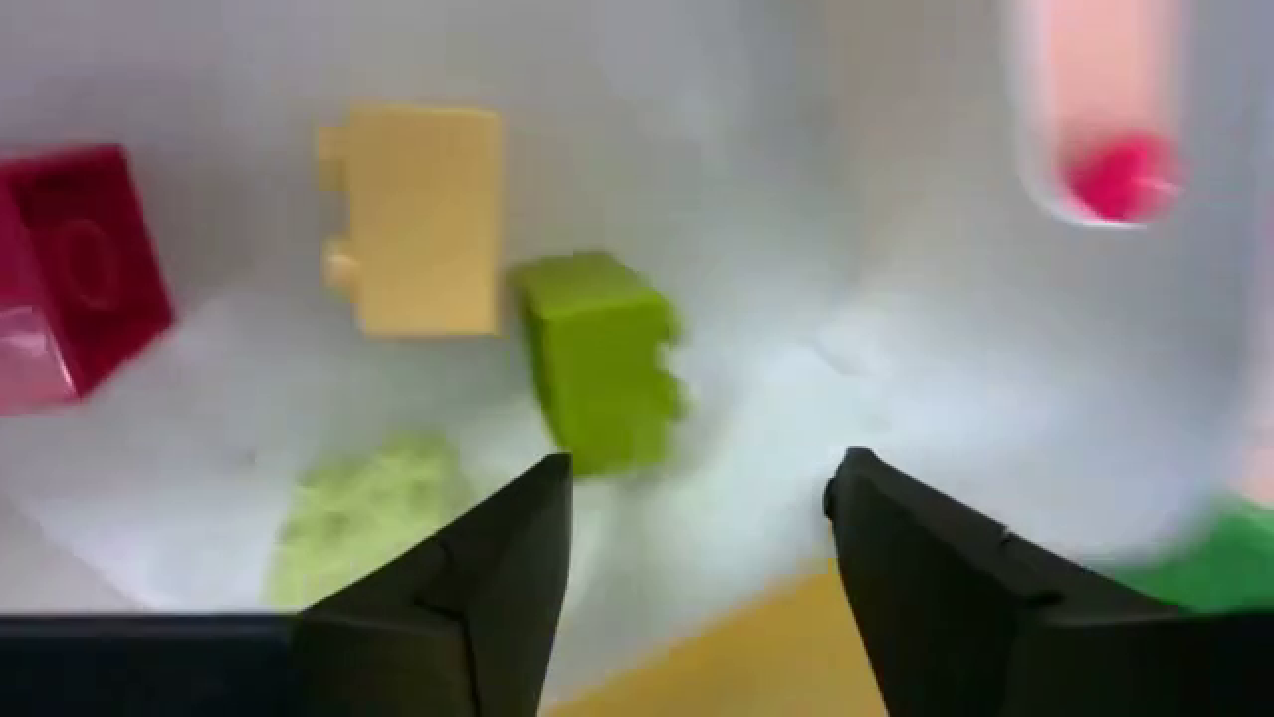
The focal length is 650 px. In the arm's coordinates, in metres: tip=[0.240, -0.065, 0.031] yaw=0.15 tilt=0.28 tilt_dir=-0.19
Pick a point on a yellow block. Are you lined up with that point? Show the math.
Yellow block: at (415, 220)
Where the gripper would land: (676, 434)
Gap right in the picture ≈ -0.041 m
Gap up in the picture ≈ 0.043 m
Picture right, in the arm's axes = (cos(yaw), sin(yaw)) = (cos(0.15), sin(0.15)) = (0.989, 0.149)
Picture up, in the arm's axes = (-sin(yaw), cos(yaw)) = (-0.149, 0.989)
Move = gap right * picture right + gap up * picture up = -0.041 * (0.989, 0.149) + 0.043 * (-0.149, 0.989) = (-0.047, 0.036) m
New position = tip + move = (0.240, -0.065) + (-0.047, 0.036) = (0.193, -0.029) m
Length of the move = sqrt((-0.047)^2 + 0.036^2) = 0.059 m
Lined up (within 0.02 m)? 0.059 >= 0.02, so no
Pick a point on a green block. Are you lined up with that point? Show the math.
Green block: at (596, 359)
Where the gripper would land: (676, 434)
Gap right in the picture ≈ -0.015 m
Gap up in the picture ≈ 0.017 m
Picture right, in the arm's axes = (cos(yaw), sin(yaw)) = (cos(0.15), sin(0.15)) = (0.989, 0.149)
Picture up, in the arm's axes = (-sin(yaw), cos(yaw)) = (-0.149, 0.989)
Move = gap right * picture right + gap up * picture up = -0.015 * (0.989, 0.149) + 0.017 * (-0.149, 0.989) = (-0.017, 0.015) m
New position = tip + move = (0.240, -0.065) + (-0.017, 0.015) = (0.223, -0.050) m
Length of the move = sqrt((-0.017)^2 + 0.015^2) = 0.023 m
Lined up (within 0.02 m)? 0.023 >= 0.02, so no
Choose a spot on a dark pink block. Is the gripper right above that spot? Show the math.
Dark pink block: at (72, 269)
Where the gripper would land: (676, 434)
Gap right in the picture ≈ -0.090 m
Gap up in the picture ≈ 0.037 m
Picture right, in the arm's axes = (cos(yaw), sin(yaw)) = (cos(0.15), sin(0.15)) = (0.989, 0.149)
Picture up, in the arm's axes = (-sin(yaw), cos(yaw)) = (-0.149, 0.989)
Move = gap right * picture right + gap up * picture up = -0.090 * (0.989, 0.149) + 0.037 * (-0.149, 0.989) = (-0.095, 0.023) m
New position = tip + move = (0.240, -0.065) + (-0.095, 0.023) = (0.145, -0.042) m
Length of the move = sqrt((-0.095)^2 + 0.023^2) = 0.098 m
Lined up (within 0.02 m)? 0.098 >= 0.02, so no
